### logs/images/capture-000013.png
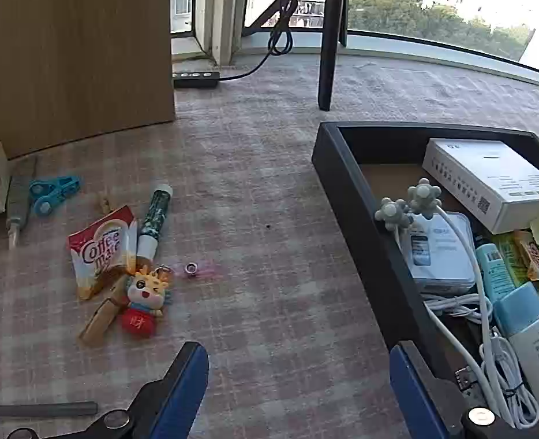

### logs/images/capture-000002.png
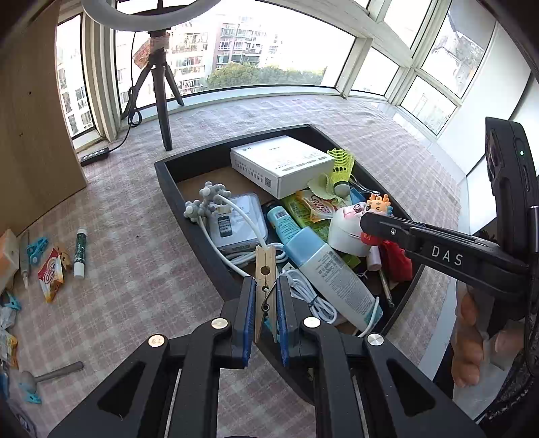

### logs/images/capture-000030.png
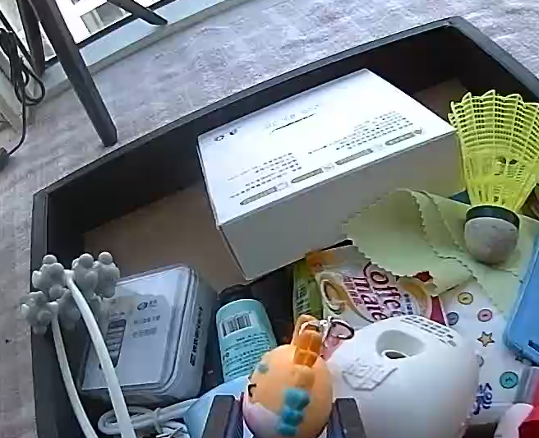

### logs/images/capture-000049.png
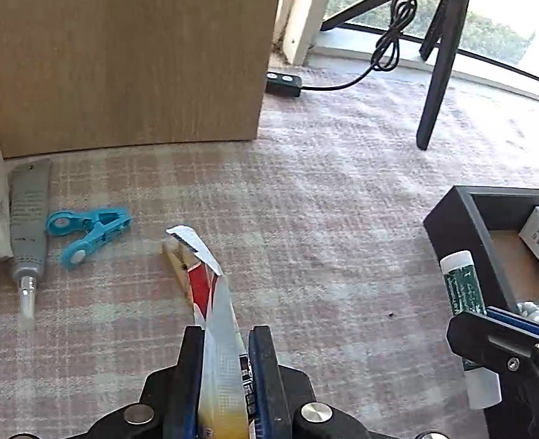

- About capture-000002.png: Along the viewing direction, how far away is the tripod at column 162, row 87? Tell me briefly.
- 25.7 centimetres or so.
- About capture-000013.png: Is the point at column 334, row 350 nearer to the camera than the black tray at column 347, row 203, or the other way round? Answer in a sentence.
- The point at column 334, row 350 is in front.
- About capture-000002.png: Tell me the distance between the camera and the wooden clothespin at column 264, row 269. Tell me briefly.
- Around 12.6 centimetres.
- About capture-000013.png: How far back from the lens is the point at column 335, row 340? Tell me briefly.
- Estimated at 23.3 centimetres.
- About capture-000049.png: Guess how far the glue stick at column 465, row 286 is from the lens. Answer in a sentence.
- Its depth is about 15.2 centimetres.
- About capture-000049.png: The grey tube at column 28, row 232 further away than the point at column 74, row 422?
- Yes
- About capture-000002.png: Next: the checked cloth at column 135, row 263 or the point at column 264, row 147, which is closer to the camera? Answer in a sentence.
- The closer one is the checked cloth at column 135, row 263.
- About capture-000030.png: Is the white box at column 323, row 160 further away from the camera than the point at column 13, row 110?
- No
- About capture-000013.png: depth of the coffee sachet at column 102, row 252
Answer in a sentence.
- That's 24.6 centimetres.
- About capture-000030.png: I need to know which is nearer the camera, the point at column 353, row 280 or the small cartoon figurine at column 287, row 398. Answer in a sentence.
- The small cartoon figurine at column 287, row 398 is closer to the camera.
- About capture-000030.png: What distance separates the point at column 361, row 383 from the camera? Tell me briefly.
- Somewhere near 14.1 centimetres.
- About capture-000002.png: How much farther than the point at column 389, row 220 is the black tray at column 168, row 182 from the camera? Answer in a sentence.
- It's 9.5 centimetres farther away.
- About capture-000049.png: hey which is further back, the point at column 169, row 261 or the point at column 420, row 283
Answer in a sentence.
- The point at column 420, row 283 is the more distant one.
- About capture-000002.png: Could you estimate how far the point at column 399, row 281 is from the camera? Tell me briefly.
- 25.3 centimetres.
